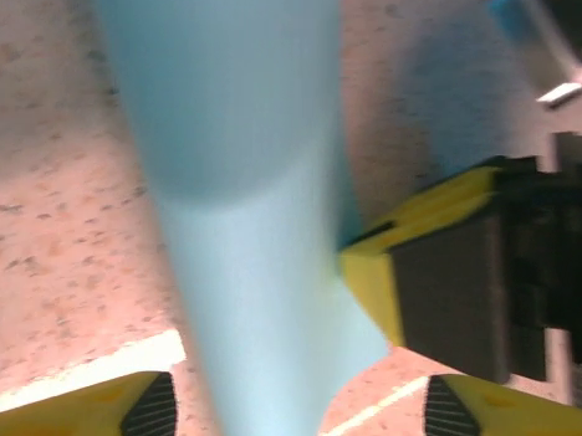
What's the distance to the spot at pixel (384, 225) from the camera position?
A: 193 millimetres
B: 129 millimetres
C: 86 millimetres
D: 57 millimetres
Answer: A
Estimate the camera's range to the curved paper @ (233, 168).
A: 83 millimetres
B: 308 millimetres
C: 160 millimetres
D: 43 millimetres
Answer: C
Can you tell how far the spot at pixel (71, 174) is from the camera?
A: 145 millimetres
B: 92 millimetres
Answer: A
The spot at pixel (356, 3) and the spot at pixel (470, 159): which one is nearer to the camera?
A: the spot at pixel (356, 3)
B: the spot at pixel (470, 159)
Answer: A
Which one is closer to the lens, the spot at pixel (330, 323) or the spot at pixel (71, 99), in this image?
A: the spot at pixel (71, 99)
B: the spot at pixel (330, 323)
Answer: A
Does the spot at pixel (378, 99) fall at a range of less than 100 millimetres from the camera?
A: Yes
B: No
Answer: B
